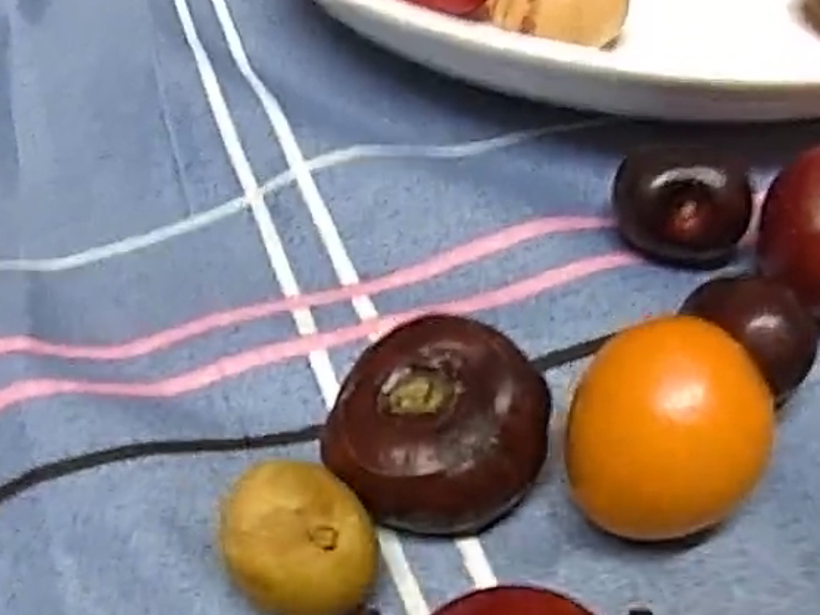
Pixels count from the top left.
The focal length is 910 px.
**Question:** If the picture were mirrored horizontally, on which side of the orange fruit located at [674, 417] would the small yellow fruit located at [298, 536] show up, right or left?
A. left
B. right
**Answer:** B

**Question:** If a plate must go to the left of both the small yellow fruit located at [298, 536] and the dark purple fruit located at [683, 203] in the image, which one must it go beside, the small yellow fruit located at [298, 536] or the dark purple fruit located at [683, 203]?
A. the dark purple fruit
B. the small yellow fruit
**Answer:** B

**Question:** If the orange fruit located at [674, 417] were pushed directly away from the centre of the photo, which way would it move in the image, right or left?
A. right
B. left
**Answer:** A

